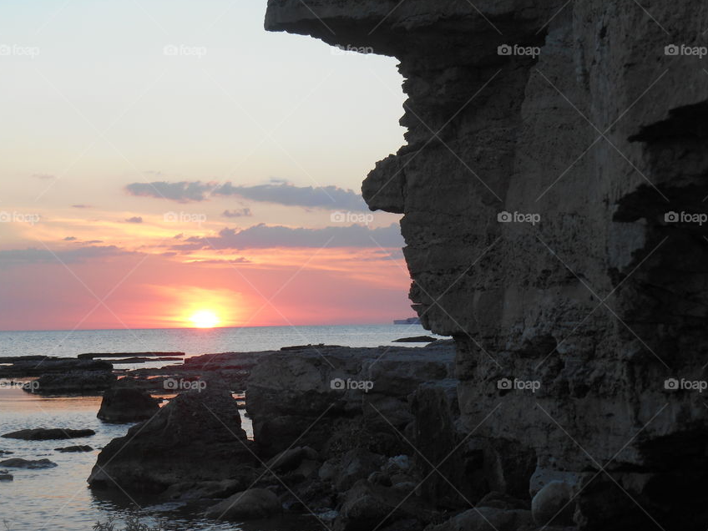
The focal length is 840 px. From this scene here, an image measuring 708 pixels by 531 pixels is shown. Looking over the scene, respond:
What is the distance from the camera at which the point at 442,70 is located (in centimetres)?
1283

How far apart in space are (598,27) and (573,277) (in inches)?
127

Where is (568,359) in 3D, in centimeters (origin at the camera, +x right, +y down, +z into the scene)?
(273, 119, 1074)

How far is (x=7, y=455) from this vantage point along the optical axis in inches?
990

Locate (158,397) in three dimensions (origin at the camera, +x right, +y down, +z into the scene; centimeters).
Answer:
(-1004, 679, 4286)

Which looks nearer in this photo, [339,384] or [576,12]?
[576,12]

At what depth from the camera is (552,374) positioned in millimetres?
11203

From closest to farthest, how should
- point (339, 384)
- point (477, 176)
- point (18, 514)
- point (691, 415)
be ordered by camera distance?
1. point (691, 415)
2. point (477, 176)
3. point (18, 514)
4. point (339, 384)

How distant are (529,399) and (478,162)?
3.61m

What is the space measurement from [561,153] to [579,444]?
12.3ft

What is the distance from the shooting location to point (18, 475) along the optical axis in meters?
22.0

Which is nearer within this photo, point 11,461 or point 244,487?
point 244,487

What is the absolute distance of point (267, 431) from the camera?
68.9ft

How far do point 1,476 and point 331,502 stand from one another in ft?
31.5

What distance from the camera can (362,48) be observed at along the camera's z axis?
12.5 m

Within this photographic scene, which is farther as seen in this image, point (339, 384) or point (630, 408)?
point (339, 384)

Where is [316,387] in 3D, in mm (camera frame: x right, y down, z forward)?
(-957, 3148, 21597)

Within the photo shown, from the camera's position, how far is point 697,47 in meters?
7.38

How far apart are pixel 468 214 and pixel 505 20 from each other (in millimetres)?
2922

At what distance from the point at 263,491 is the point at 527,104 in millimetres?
9611

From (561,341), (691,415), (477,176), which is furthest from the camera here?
(477,176)

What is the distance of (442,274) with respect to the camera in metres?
13.1

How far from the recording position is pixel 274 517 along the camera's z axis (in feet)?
54.0
